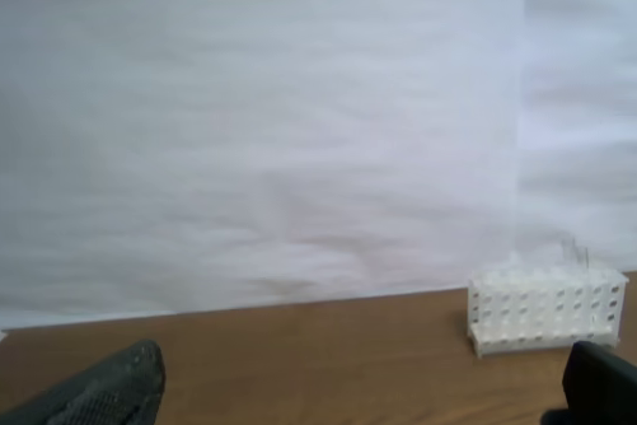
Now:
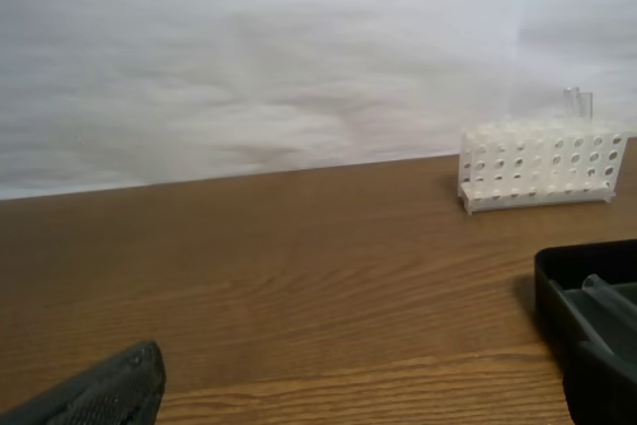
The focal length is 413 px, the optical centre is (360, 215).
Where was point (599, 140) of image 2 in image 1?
[598, 289]
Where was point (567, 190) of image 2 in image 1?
[573, 335]
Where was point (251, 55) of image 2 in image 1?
[278, 202]
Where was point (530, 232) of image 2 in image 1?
[539, 380]
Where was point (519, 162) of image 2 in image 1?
[524, 309]
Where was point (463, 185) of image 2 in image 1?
[472, 326]
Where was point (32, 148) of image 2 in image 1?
[74, 280]
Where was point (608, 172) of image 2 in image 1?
[610, 318]
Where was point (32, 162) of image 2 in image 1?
[72, 292]
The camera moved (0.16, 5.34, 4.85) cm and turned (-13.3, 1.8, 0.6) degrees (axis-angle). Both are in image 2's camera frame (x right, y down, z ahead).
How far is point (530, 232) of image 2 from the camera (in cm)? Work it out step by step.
In image 1: (539, 380)
Lens distortion: small
With the camera's turn undone = (539, 380) rotated by (13.3, -1.8, -0.6) degrees = (515, 274)
Parallax in y = 274 - 232 = 42 px
Pixels from centre = 274 - 215 = 59 px
Depth = (focal length × move down - pixels from centre × move ahead) / parallax = (413 × 5.34 - 59 × 4.85) / 42 = (2205.42 - 286.15) / 42 = 1919.27 / 42 = 45.7 cm
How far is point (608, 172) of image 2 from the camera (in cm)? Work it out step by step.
In image 1: (610, 318)
Lens distortion: small
With the camera's turn undone = (610, 318) rotated by (13.3, -1.8, -0.6) degrees = (586, 217)
Parallax in y = 217 - 172 = 45 px
Pixels from centre = 217 - 215 = 2 px
Depth = (focal length × move down - pixels from centre × move ahead) / parallax = (413 × 5.34 - 2 × 4.85) / 45 = (2205.42 - 9.7) / 45 = 2195.72 / 45 = 48.8 cm
